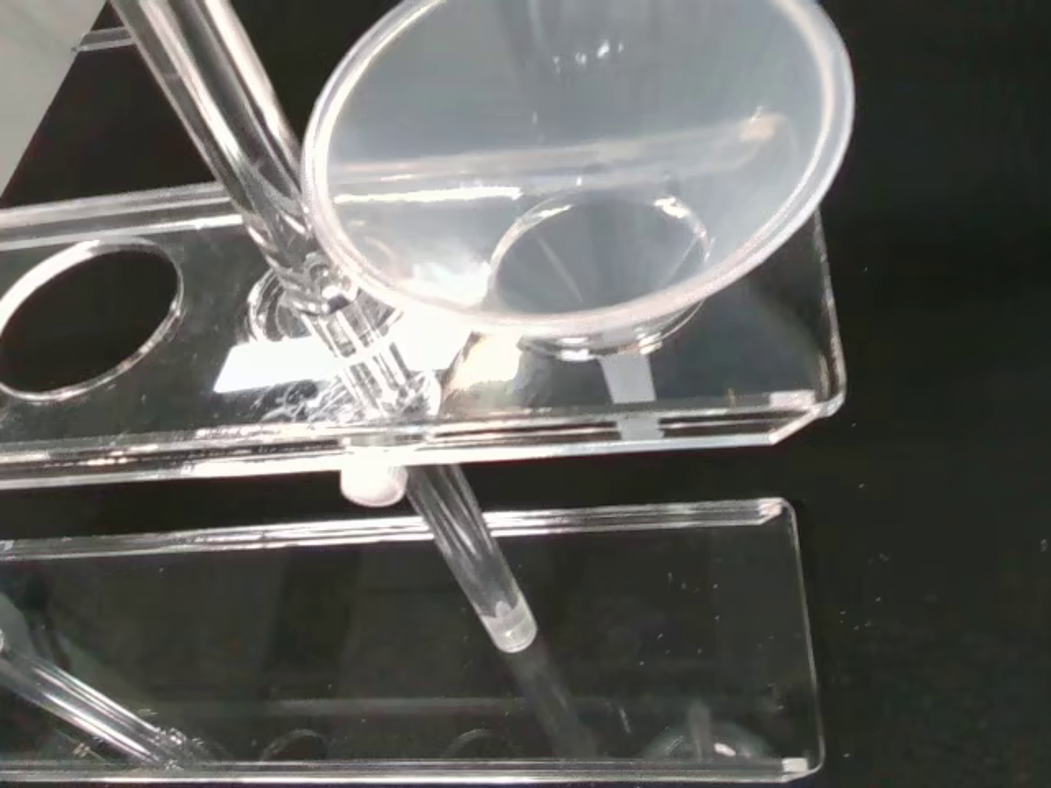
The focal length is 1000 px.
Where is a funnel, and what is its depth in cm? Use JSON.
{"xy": [549, 173], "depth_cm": 21.2}
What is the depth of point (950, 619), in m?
0.331
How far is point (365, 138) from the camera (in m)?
0.183
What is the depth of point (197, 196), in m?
0.237
